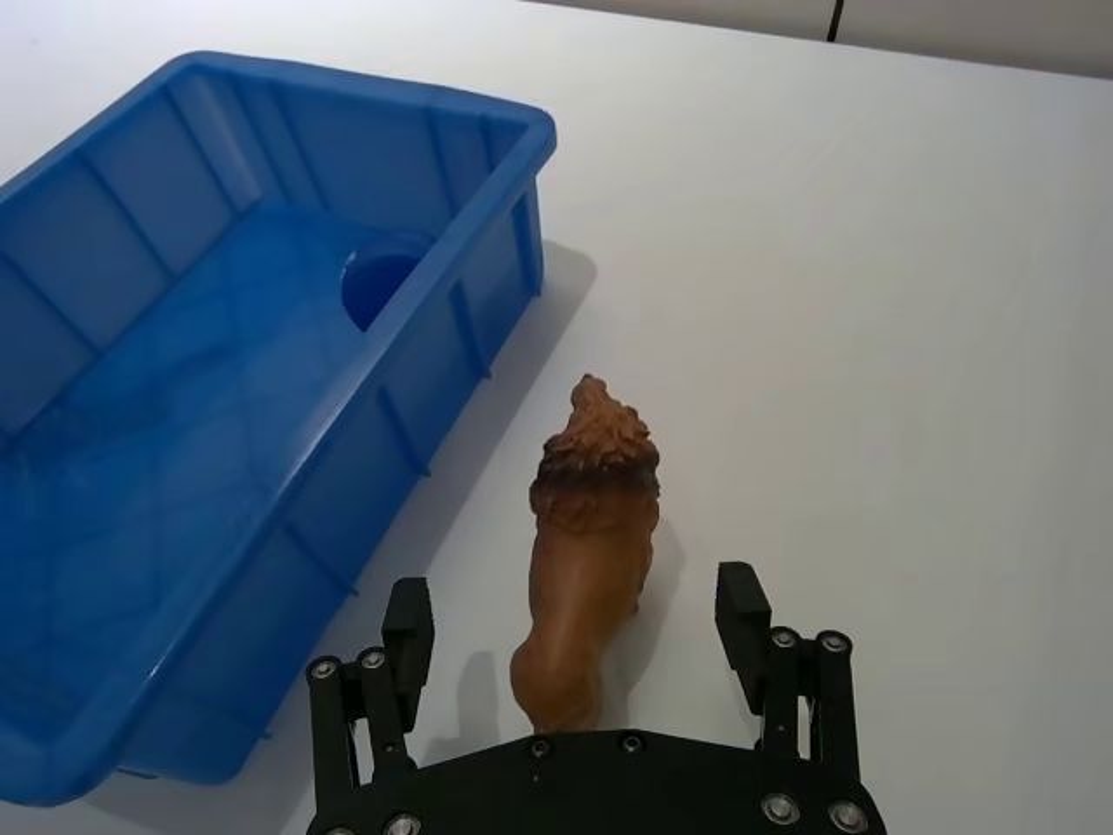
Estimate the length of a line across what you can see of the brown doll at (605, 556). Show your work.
True span ≈ 3.1 cm
Edges: (533, 549), (651, 562)
Apparent span = √((651 - 533)² + (562 - 549)²) = 119 px
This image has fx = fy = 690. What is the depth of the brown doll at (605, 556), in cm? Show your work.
Depth = focal length · true span / apparent span = 690 · 3.1 / 119 = 18.0 cm
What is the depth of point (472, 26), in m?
0.431
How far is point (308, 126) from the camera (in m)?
0.287
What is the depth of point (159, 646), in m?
0.143
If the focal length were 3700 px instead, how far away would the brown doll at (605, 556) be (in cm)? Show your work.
Depth = focal length · true span / apparent span = 3700 · 3.1 / 119 = 96.4 cm
